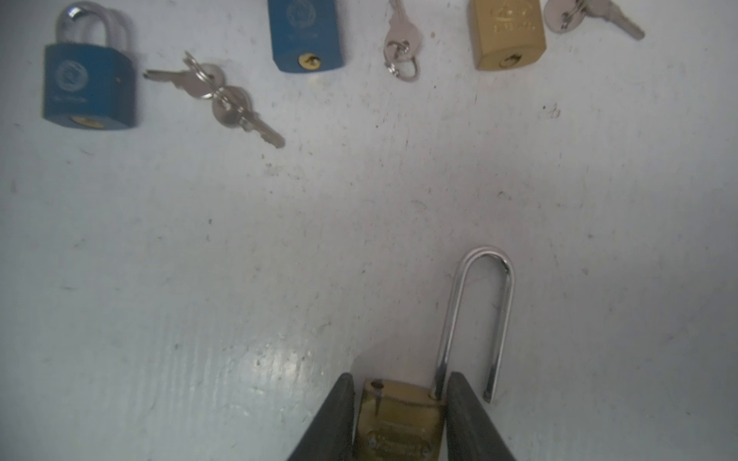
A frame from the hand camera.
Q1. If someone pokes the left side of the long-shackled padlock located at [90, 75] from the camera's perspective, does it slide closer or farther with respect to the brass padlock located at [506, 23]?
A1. closer

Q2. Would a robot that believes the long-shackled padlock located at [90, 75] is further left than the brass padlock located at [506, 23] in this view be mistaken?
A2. no

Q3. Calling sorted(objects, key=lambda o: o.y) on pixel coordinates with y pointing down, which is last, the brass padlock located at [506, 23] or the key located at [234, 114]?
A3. the key

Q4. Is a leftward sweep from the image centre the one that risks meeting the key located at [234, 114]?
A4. yes

